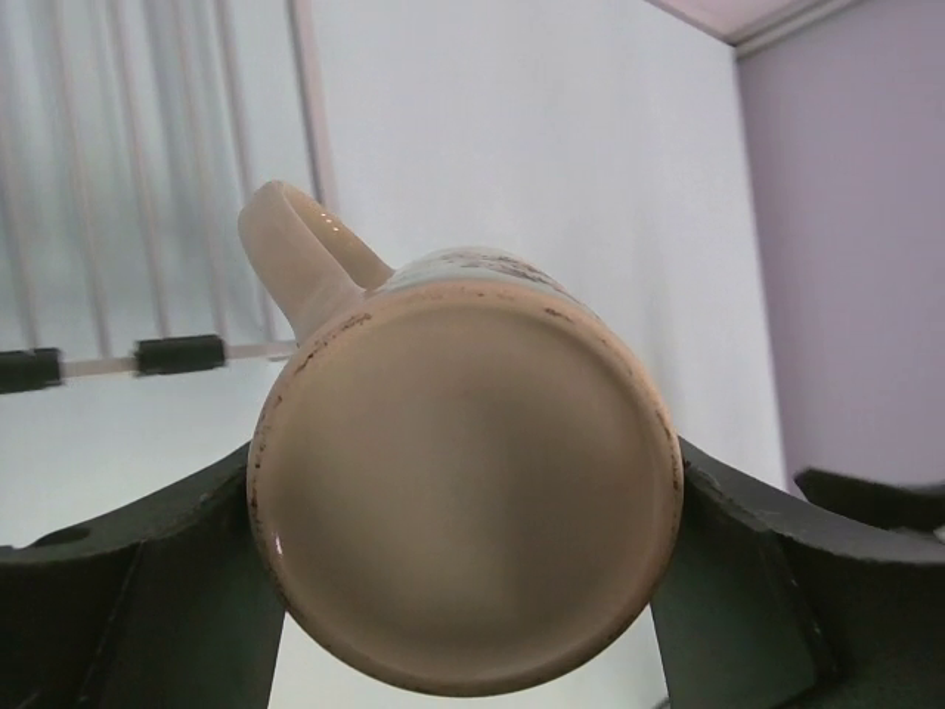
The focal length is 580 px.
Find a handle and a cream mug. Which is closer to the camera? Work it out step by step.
Handle: pixel (316, 269), depth ~ 15.0 cm
Cream mug: pixel (464, 480), depth ~ 9.9 cm
Depths: 9.9 < 15.0
Closer: cream mug
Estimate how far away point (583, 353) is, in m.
0.093
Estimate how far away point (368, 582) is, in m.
0.102
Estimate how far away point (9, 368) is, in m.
0.189
